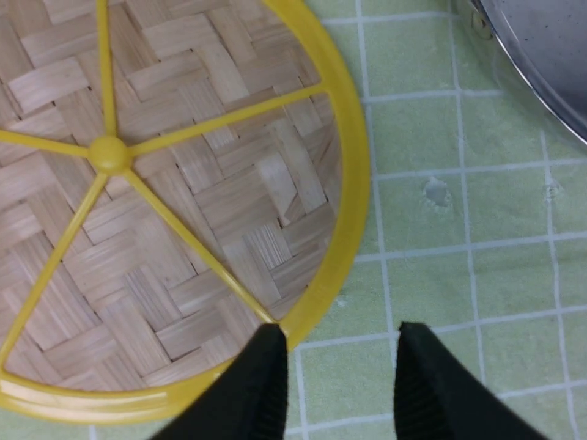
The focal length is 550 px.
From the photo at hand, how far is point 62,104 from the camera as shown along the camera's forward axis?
226mm

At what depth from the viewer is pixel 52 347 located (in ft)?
0.75

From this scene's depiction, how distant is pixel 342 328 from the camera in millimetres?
259

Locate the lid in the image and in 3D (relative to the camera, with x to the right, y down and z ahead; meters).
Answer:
(140, 202), at (-0.061, -0.007, 0.227)

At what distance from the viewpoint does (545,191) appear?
27.7cm

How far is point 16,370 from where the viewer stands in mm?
228

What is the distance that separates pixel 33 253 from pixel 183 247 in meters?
0.06

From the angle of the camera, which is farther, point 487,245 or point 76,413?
point 487,245

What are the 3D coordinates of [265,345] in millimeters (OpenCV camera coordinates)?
(-5, 23, 102)

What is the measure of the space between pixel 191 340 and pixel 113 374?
1.33 inches

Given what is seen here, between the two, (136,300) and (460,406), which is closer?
(460,406)

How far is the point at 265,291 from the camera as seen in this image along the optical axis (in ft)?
0.80

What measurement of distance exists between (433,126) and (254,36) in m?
0.10

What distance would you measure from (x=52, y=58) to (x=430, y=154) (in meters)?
0.17

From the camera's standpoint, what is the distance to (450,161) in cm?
27.0

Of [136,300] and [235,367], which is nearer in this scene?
[235,367]

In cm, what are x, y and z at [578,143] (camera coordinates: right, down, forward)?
(11.1, -3.0, 21.0)

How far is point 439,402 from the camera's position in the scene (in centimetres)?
8.2
